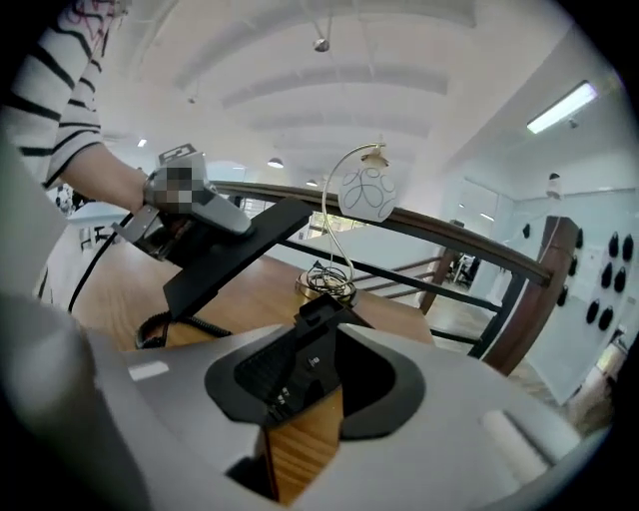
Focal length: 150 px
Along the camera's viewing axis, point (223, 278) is 0.13 metres out.
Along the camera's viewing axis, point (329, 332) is 0.17 metres out.
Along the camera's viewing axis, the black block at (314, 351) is 0.15 metres out.
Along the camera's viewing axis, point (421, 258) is 1.79 metres out.
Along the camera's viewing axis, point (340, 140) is 4.06 metres out.
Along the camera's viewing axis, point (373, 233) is 2.04 metres out.
